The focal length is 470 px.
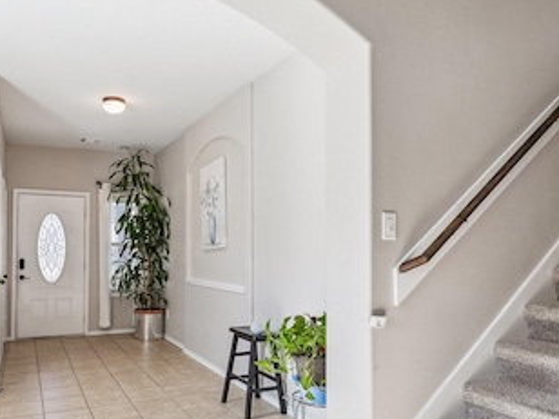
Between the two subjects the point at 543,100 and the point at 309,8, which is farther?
the point at 543,100

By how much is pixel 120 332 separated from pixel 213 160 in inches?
127

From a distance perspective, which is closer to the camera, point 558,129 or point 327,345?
point 327,345

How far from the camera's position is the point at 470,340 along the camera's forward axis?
245cm

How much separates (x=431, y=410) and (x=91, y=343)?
4.73 meters

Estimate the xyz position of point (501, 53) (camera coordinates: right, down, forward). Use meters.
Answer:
(1.12, -0.79, 2.73)

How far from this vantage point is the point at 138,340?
596 cm

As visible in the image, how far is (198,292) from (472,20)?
353 cm

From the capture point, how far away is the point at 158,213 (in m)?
6.04

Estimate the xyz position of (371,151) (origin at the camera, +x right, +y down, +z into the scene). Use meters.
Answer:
(0.38, -0.24, 2.19)

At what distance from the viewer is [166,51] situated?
358 centimetres

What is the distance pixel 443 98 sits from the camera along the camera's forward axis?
2.46 metres

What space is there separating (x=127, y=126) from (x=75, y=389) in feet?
9.77

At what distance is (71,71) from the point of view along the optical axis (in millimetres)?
3804

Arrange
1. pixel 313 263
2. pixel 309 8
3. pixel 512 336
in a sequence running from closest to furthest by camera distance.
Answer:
pixel 309 8
pixel 512 336
pixel 313 263

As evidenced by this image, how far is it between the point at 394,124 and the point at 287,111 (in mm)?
1522

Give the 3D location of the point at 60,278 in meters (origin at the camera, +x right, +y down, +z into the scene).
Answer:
(-3.08, 0.97, 6.13)

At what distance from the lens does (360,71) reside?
2261 mm

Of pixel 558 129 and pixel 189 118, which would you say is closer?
pixel 558 129

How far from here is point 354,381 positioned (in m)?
2.16

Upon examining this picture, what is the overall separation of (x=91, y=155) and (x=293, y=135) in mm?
4030

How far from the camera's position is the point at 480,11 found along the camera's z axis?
105 inches

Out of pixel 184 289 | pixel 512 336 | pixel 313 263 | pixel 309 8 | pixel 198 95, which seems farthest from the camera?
pixel 184 289
